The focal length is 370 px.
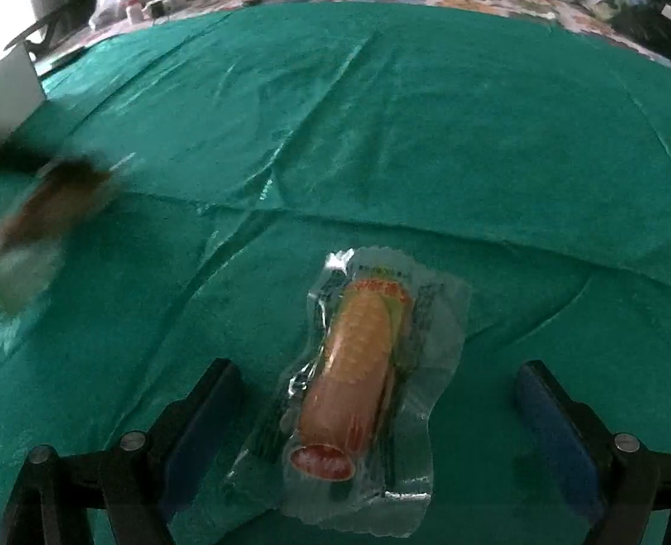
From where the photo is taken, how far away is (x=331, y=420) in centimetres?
9.8

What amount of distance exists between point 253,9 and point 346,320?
502 mm

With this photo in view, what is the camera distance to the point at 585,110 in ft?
0.678

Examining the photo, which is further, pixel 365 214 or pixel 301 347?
pixel 365 214

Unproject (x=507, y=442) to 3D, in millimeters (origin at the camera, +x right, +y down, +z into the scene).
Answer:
(54, 56, 101)

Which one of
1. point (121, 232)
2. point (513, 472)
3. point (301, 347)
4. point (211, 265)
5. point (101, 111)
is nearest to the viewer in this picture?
point (513, 472)

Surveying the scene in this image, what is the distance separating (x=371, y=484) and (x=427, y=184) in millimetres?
134

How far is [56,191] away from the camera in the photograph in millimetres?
172

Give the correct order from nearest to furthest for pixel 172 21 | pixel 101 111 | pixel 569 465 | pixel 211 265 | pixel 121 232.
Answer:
pixel 569 465
pixel 211 265
pixel 121 232
pixel 101 111
pixel 172 21

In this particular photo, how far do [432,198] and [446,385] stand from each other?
3.46 inches

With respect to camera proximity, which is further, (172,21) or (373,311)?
(172,21)

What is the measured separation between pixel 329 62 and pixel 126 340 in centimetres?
25.0

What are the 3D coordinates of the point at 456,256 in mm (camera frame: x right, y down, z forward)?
(49, -7, 145)

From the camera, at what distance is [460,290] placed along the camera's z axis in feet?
0.443

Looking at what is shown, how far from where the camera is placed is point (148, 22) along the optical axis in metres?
0.799

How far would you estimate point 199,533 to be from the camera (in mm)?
93

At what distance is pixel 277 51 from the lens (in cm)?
29.3

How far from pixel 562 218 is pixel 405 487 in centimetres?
13.8

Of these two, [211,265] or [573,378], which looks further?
[211,265]

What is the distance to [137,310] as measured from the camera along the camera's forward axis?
0.146 meters

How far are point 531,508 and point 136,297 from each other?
0.174 meters

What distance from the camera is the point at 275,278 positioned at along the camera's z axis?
148 mm

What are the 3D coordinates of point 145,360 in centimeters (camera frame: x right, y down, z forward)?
(-7.7, 3.5, 13.2)
